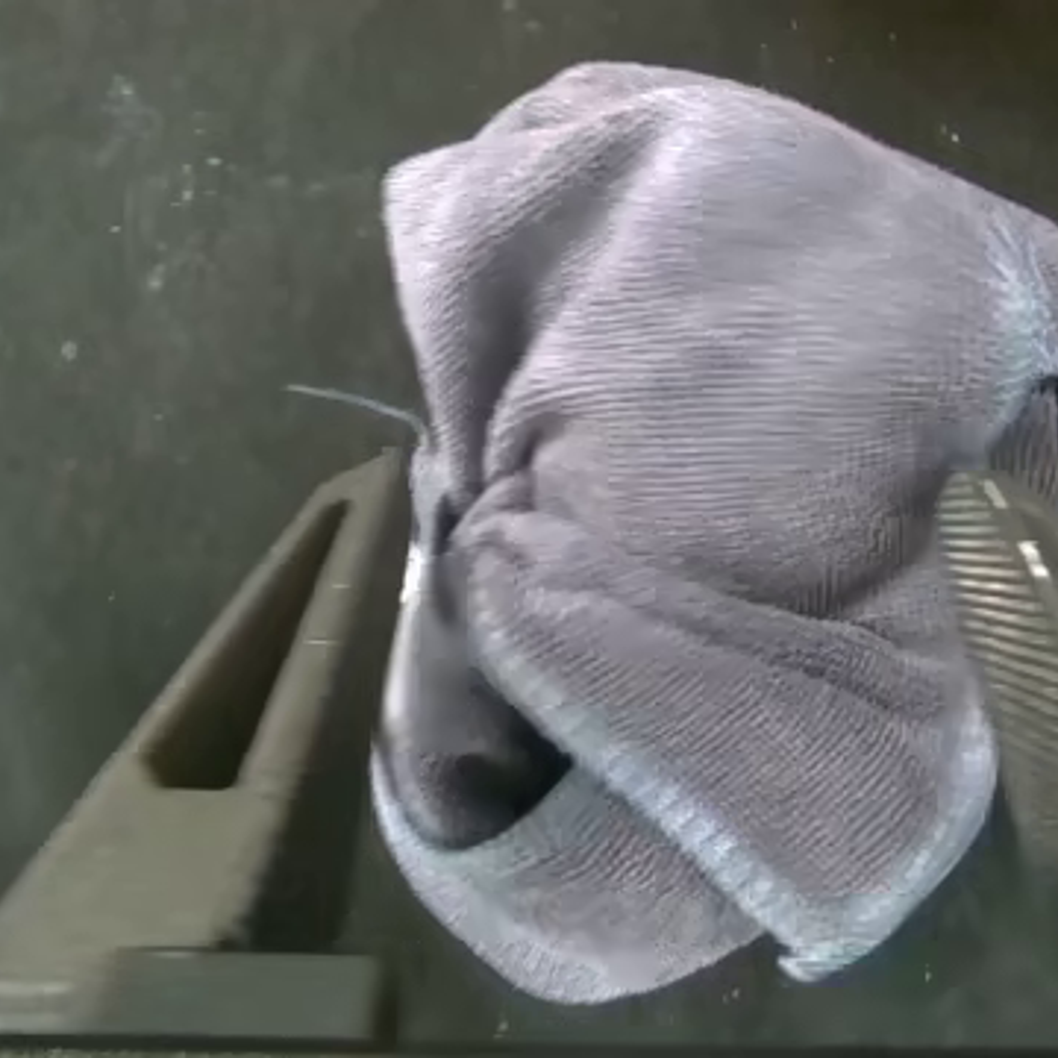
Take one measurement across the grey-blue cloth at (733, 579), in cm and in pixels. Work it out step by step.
Actual span ≈ 12.1 cm
Endpoints: (726, 954), (744, 90)
Apparent span = √((744 - 726)² + (954 - 90)²) = 864 px
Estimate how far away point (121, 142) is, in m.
0.262
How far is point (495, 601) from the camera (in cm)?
12.5
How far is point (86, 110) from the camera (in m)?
0.270
